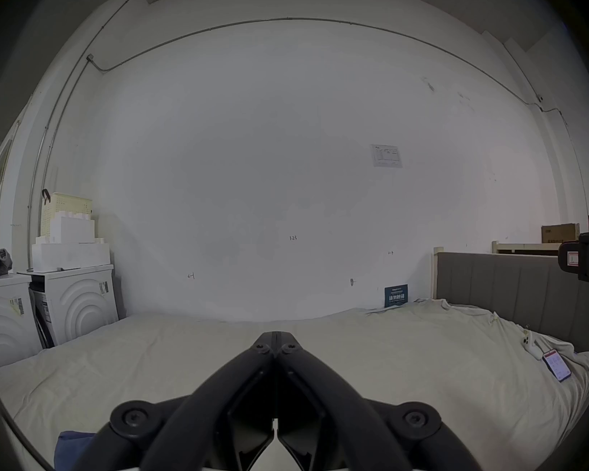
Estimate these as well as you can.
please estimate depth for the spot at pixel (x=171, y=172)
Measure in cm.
I'd estimate 116 centimetres.
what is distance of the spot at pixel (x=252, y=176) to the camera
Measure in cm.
Its depth is about 118 centimetres.
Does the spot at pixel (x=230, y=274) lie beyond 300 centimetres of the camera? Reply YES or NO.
NO
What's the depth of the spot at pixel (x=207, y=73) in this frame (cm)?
It's about 121 centimetres away.
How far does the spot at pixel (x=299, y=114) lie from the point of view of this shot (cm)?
Somewhere near 122 centimetres.
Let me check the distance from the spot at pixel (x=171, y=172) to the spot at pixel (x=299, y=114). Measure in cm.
approx 94 centimetres
